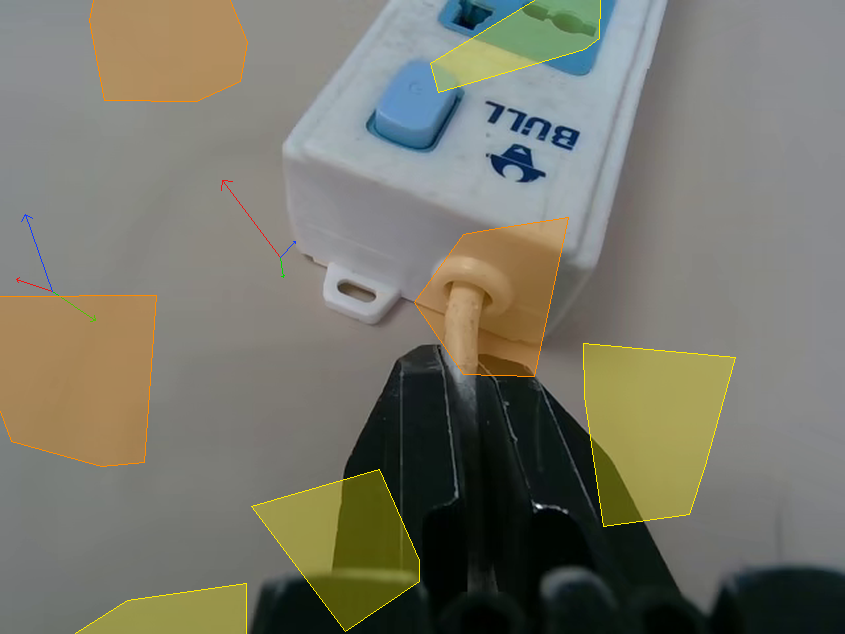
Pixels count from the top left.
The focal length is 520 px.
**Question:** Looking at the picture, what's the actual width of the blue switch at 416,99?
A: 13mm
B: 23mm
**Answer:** A

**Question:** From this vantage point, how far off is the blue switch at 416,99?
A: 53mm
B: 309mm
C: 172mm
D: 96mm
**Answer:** D

